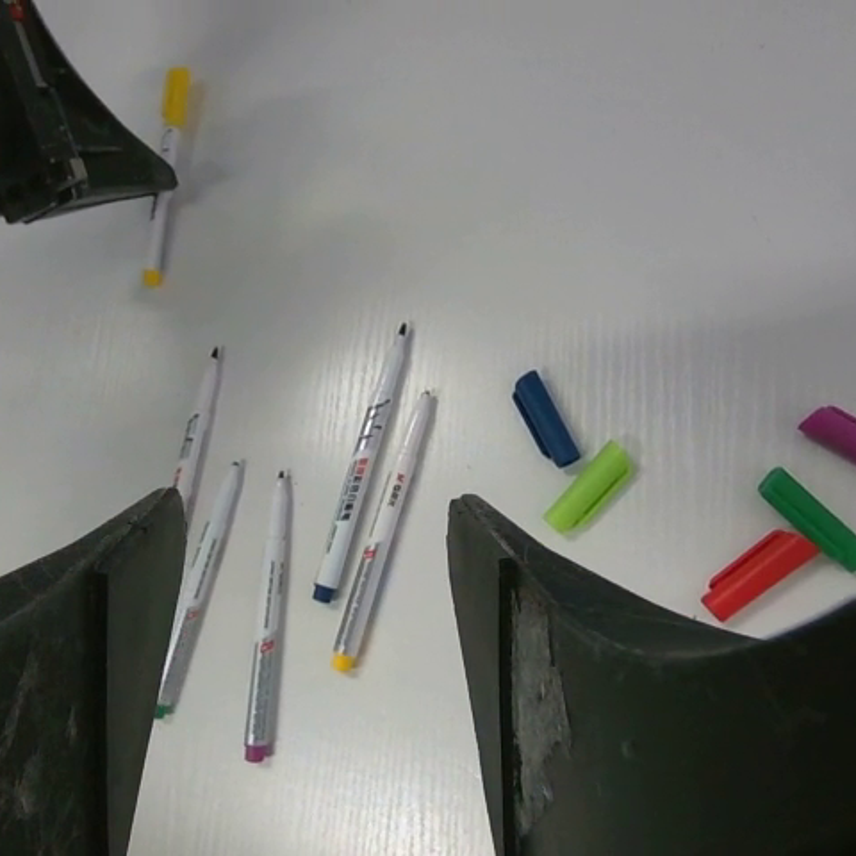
Q1. Where should a robot be, left or right of the magenta cap located at (826,427), to pull it away from the side edge of the picture it's nearest?
A1. left

Q2. Dragging the red pen cap located at (783,551) to the left in the image: away from the centre or toward the centre?
A2. toward the centre

Q3. If the magenta cap located at (826,427) were knocked straight sideways toward the farther of the photo's left and right edges, which edge would it head for, right or left?
A3. left

Q4. If a card slides sideways across the lens and the red pen cap located at (783,551) is still visible after the blue cap located at (534,402) is hidden, which side did the card come from, left or right?
A4. left

Q5. In pixel coordinates with the origin at the top-left and y increasing downward, which has the larger y value: the blue cap located at (534,402) or the red pen cap located at (783,551)?
A5. the red pen cap

